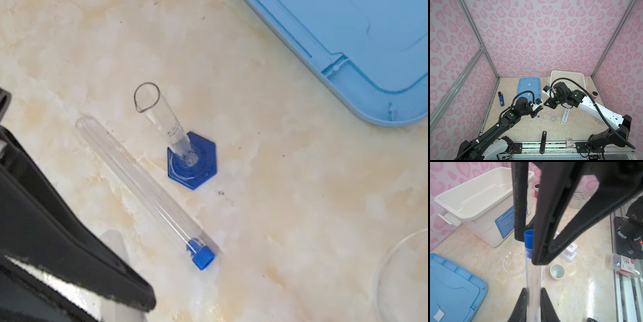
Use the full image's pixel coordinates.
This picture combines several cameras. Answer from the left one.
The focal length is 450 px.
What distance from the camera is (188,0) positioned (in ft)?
1.297

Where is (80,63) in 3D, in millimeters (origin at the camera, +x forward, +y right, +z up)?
(397, -124, 83)

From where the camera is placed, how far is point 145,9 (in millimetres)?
400

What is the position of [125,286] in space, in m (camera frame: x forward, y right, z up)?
(0.132, -0.027, -0.035)

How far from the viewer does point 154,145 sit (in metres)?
0.369

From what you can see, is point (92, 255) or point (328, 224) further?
point (328, 224)

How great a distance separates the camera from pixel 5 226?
10.9cm

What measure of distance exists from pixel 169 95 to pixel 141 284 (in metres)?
0.254

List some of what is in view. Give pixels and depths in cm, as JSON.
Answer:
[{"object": "cylinder", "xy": [183, 148], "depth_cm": 34.8}]

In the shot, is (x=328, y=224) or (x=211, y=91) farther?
(x=211, y=91)

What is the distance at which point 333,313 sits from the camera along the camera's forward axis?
1.054 ft

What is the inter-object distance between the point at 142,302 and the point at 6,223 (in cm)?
4.9

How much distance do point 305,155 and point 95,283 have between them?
248 millimetres

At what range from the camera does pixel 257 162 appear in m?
0.353

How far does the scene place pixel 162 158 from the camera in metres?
0.365

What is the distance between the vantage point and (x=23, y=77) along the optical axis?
1.321 ft

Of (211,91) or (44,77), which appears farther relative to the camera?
(44,77)

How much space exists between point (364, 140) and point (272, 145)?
67 millimetres
